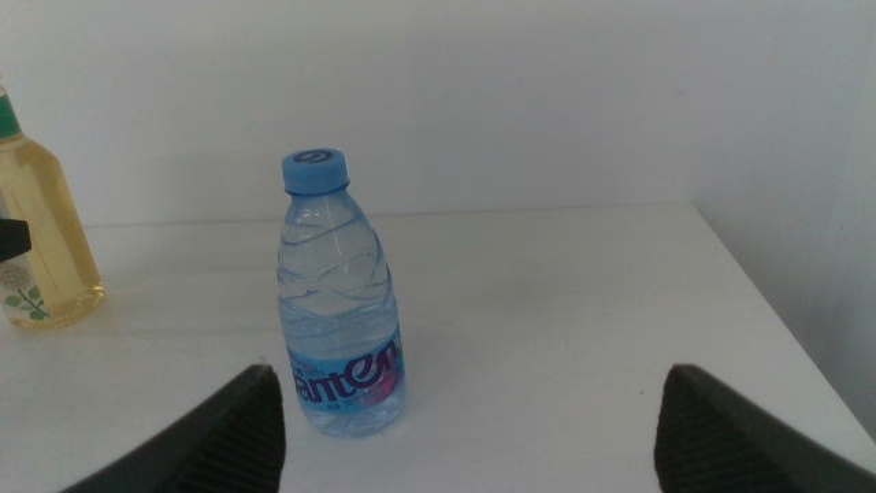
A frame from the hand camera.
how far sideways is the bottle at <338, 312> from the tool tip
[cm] Around 5.8 centimetres to the left.
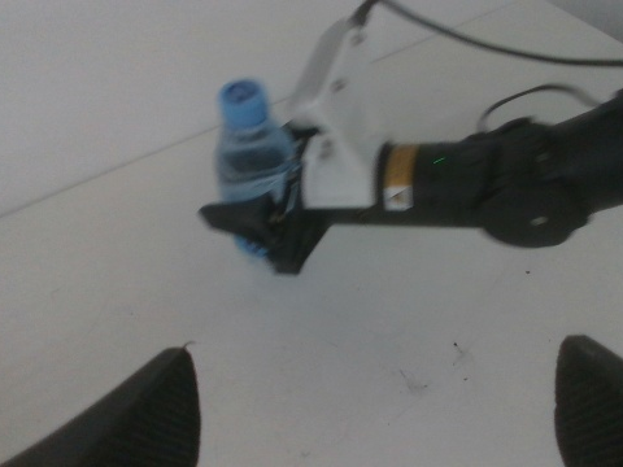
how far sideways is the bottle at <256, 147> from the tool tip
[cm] Around 7.2 centimetres to the left.
